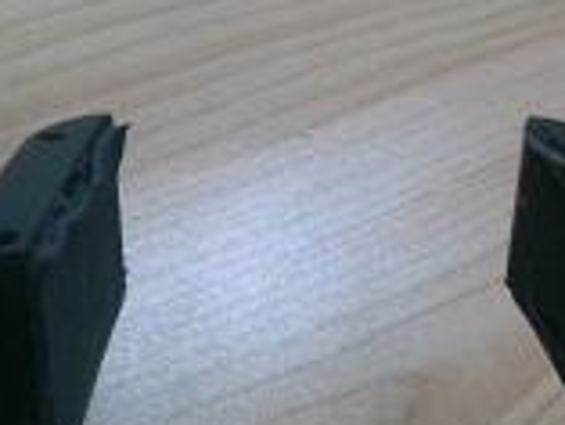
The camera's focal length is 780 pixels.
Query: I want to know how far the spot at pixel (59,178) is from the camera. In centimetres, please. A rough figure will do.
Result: 9 centimetres.
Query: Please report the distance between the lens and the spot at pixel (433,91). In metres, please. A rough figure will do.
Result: The camera is 0.18 metres from the spot at pixel (433,91).
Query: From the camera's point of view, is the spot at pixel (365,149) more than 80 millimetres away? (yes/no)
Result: Yes
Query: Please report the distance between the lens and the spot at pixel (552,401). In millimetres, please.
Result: Around 147 millimetres.
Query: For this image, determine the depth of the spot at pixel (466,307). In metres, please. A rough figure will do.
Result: 0.15 metres, roughly.
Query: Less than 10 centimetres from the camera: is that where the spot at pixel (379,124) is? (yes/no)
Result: No
